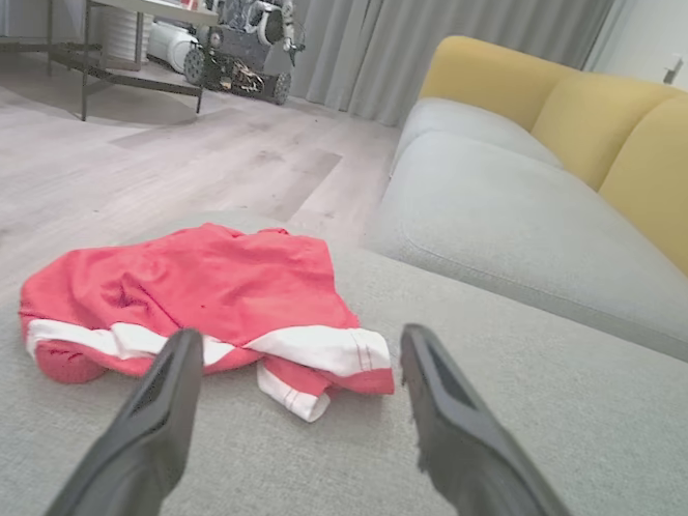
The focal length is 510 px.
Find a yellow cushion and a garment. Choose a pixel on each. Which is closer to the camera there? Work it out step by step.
Yellow cushion: at (485, 76), depth ≈ 268.5 cm
Garment: at (236, 285), depth ≈ 32.1 cm
Compare the depths: 32.1 < 268.5
Closer: garment
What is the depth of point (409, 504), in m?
0.26
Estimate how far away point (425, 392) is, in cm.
8.8
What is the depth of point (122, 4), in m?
1.79
